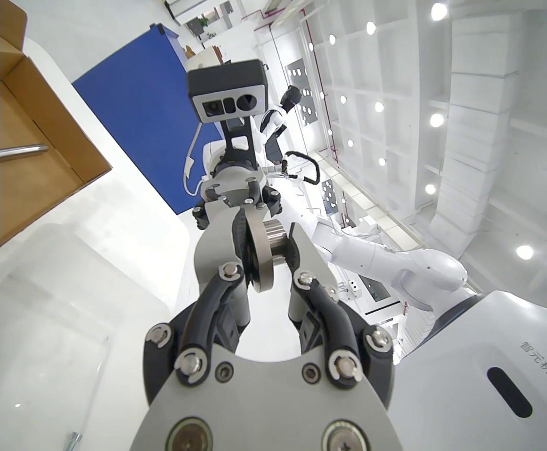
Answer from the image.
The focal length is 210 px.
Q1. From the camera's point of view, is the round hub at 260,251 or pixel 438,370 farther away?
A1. pixel 438,370

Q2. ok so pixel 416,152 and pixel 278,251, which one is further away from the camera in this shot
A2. pixel 416,152

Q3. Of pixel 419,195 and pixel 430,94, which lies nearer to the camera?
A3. pixel 430,94

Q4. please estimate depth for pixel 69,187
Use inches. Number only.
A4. 13.4

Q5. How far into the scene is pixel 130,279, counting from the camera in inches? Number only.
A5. 15.3

